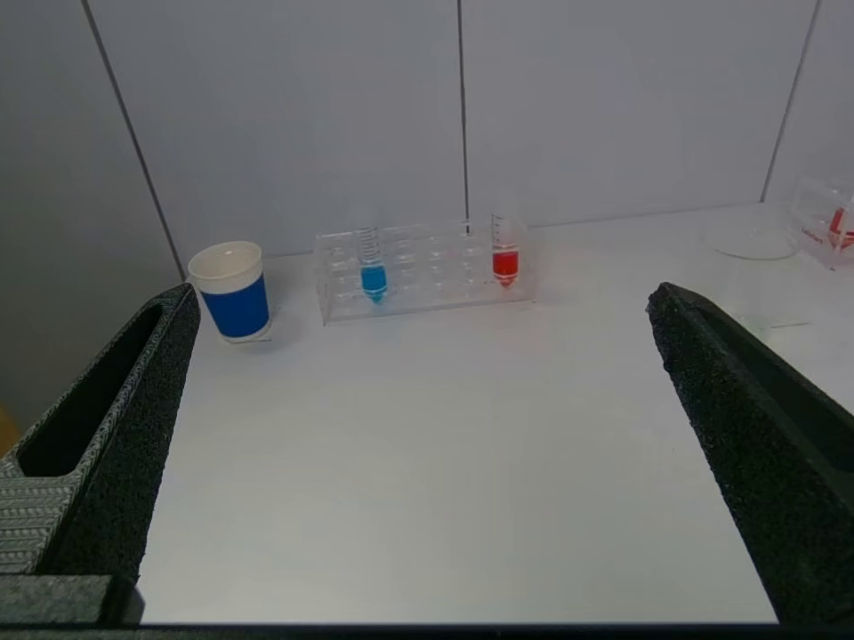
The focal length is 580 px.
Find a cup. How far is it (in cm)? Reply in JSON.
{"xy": [227, 269], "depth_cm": 63.0}
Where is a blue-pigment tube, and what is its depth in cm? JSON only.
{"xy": [373, 274], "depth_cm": 64.5}
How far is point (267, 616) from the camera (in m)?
0.39
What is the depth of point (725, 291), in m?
0.51
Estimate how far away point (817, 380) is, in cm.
49.6
